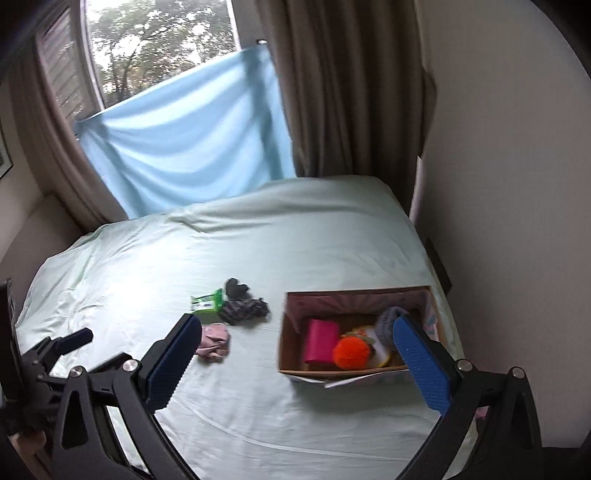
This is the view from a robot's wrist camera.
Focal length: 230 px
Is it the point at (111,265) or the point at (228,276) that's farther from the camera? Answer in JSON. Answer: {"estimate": "point at (111,265)"}
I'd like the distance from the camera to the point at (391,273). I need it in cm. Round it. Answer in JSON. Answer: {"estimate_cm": 56}
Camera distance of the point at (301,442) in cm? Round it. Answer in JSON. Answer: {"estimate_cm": 33}
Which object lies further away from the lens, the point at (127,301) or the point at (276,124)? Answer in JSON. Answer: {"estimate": "point at (276,124)"}
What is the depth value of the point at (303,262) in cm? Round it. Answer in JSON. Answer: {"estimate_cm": 64}
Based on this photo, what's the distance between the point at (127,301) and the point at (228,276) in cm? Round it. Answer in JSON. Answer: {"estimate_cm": 42}
